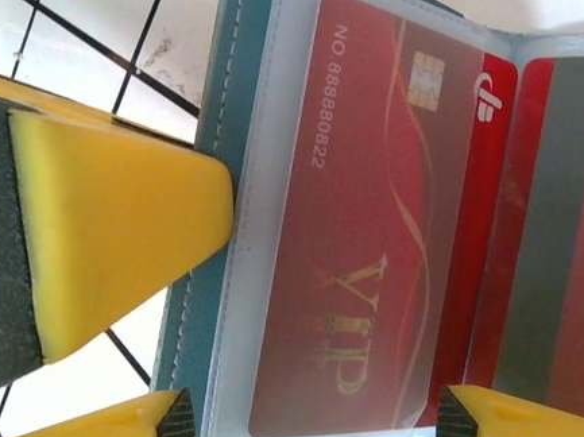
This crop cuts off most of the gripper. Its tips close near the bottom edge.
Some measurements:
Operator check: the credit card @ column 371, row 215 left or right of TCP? Right, that's it.
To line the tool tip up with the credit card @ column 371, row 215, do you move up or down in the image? I'd say up.
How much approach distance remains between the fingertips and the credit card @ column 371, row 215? I'd say 2.8 centimetres.
